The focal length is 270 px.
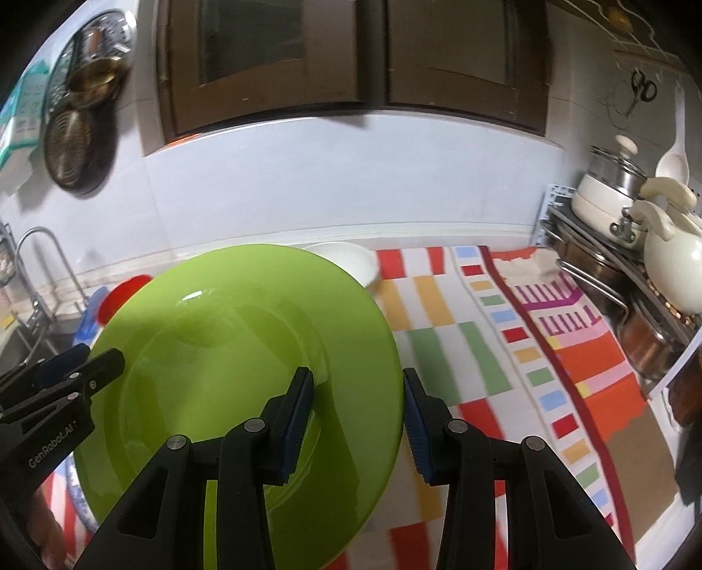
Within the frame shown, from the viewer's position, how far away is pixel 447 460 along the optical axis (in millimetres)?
65

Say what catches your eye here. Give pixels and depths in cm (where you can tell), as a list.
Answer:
- cream kettle (657,250)
- green plate (236,350): 13.6 cm
- colourful striped cloth (504,350): 27.7 cm
- white bowl (347,259): 36.1 cm

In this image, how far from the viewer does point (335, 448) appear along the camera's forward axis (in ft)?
0.290

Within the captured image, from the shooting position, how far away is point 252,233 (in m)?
0.387

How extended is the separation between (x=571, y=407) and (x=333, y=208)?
0.407 meters

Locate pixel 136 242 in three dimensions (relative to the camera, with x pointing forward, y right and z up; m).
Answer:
(0.355, -0.388, 0.106)

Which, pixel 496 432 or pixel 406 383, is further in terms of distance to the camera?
pixel 496 432

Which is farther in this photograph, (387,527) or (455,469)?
(387,527)

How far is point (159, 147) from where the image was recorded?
0.296 metres

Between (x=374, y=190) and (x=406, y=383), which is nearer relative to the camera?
(x=406, y=383)

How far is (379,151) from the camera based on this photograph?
0.330 meters

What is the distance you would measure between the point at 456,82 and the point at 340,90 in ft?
0.707

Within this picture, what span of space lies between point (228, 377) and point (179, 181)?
344mm

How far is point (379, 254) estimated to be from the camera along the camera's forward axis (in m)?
0.396

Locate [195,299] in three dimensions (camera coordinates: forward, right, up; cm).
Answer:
(14.8, -10.0, 0.1)

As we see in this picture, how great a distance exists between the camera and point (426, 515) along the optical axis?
154mm

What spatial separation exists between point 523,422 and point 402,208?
0.331 metres

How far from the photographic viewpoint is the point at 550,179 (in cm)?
36.0
